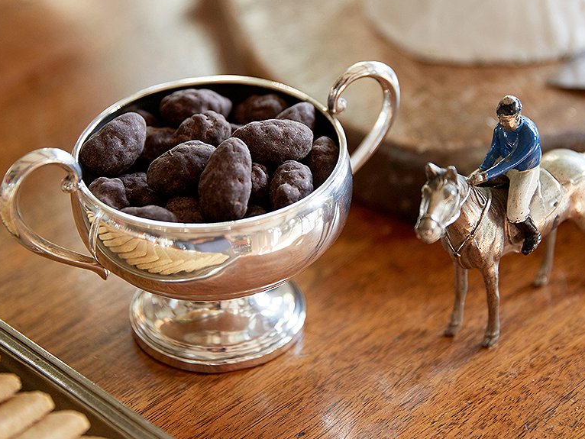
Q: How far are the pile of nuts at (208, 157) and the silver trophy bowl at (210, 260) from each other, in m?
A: 0.038
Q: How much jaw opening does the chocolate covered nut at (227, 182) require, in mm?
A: 16
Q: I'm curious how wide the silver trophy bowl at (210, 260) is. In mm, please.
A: 122
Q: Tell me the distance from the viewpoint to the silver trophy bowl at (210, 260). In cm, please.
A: 43.7
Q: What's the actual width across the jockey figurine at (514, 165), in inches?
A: 0.9
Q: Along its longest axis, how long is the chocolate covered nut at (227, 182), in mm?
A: 27
